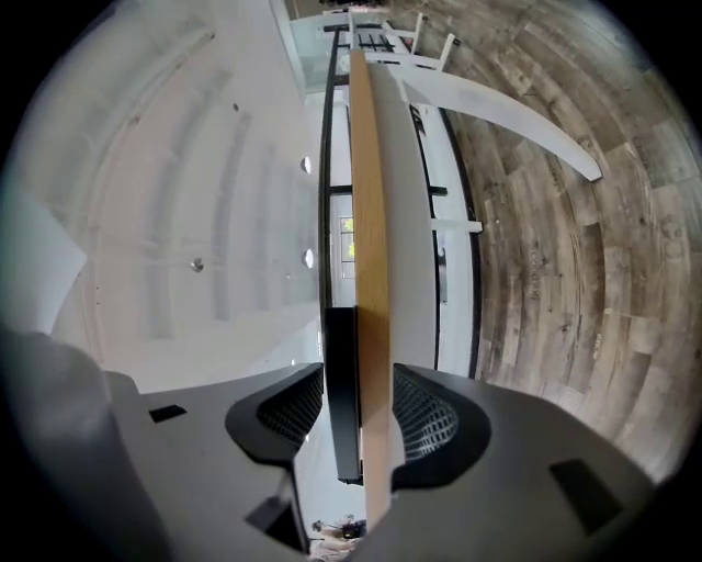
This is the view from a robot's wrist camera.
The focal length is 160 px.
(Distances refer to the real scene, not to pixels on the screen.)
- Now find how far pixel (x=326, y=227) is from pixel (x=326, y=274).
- I'd say 31.2 centimeters.
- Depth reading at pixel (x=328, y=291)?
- Close to 106.6 centimeters.
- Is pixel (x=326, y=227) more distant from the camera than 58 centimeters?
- Yep.
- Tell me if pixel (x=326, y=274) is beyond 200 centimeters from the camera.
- Nope.
